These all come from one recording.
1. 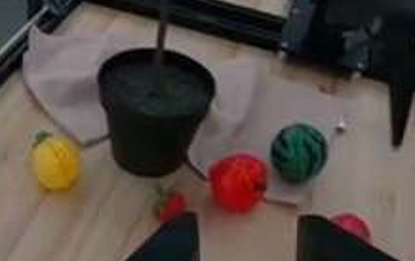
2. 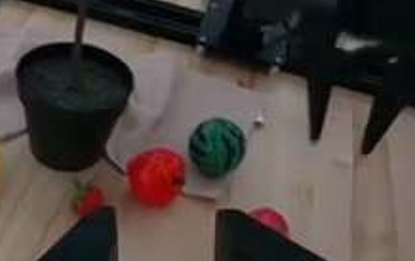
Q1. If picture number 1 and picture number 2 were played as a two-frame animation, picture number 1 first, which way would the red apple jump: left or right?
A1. left

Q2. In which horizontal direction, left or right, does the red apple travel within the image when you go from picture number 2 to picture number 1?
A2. right

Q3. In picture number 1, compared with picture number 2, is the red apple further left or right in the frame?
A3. right

